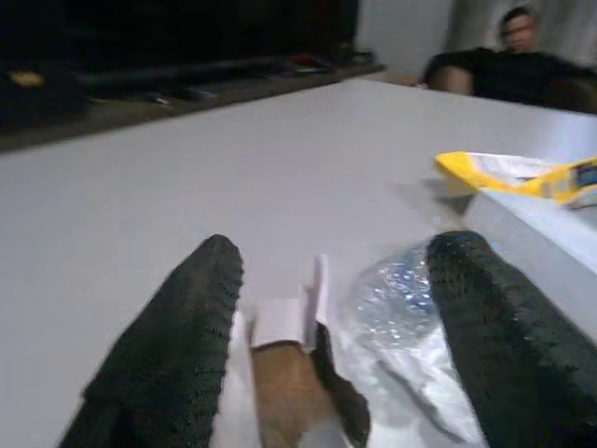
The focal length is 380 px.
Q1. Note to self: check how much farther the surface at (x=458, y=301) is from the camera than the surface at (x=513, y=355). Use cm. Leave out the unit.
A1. 2.1

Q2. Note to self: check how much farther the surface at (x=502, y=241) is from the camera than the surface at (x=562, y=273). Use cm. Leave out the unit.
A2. 3.6

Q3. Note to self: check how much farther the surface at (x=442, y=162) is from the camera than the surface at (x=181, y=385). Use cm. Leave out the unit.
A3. 31.9

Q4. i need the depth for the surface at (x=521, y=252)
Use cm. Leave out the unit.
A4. 24.9

